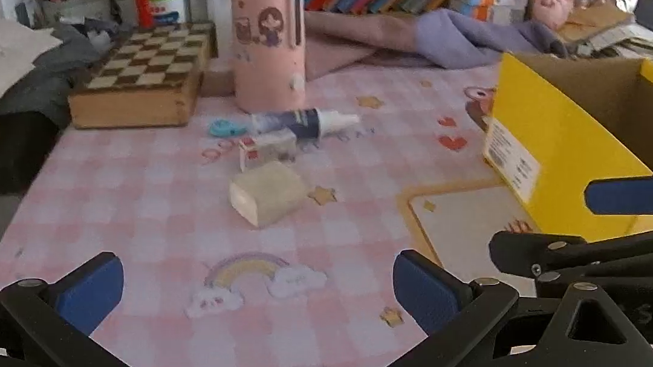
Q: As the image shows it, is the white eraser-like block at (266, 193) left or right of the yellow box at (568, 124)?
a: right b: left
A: b
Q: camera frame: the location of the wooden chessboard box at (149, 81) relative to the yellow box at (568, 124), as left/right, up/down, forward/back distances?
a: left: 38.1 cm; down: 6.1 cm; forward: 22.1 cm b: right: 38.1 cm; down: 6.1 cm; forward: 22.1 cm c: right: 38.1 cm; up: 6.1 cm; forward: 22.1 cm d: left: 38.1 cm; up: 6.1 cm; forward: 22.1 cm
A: d
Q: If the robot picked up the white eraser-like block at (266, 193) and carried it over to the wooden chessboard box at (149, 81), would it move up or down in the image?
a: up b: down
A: a
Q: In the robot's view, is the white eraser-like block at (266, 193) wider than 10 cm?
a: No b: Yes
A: a
